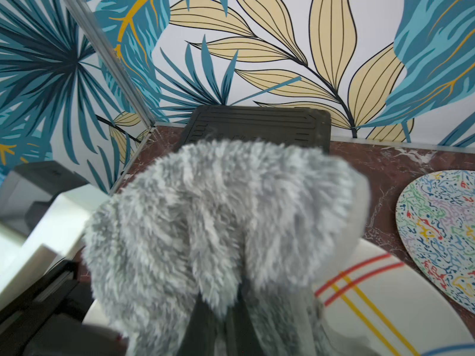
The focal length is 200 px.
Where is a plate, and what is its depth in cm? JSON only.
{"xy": [451, 209], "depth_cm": 37.0}
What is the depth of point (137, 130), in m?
0.742
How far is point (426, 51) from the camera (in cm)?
35.1
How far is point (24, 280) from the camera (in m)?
0.112
